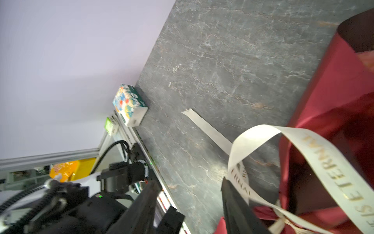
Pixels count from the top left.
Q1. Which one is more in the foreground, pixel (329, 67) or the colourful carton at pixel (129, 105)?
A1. pixel (329, 67)

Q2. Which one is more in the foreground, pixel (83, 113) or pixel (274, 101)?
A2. pixel (274, 101)

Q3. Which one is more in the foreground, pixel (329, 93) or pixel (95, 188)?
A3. pixel (329, 93)

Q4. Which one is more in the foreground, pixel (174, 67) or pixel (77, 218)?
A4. pixel (77, 218)

